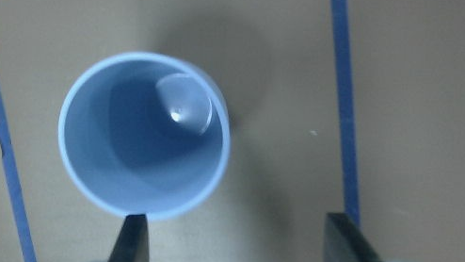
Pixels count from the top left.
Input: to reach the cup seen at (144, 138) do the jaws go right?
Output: nope
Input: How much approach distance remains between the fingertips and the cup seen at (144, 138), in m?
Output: 0.129 meters along the approach axis.
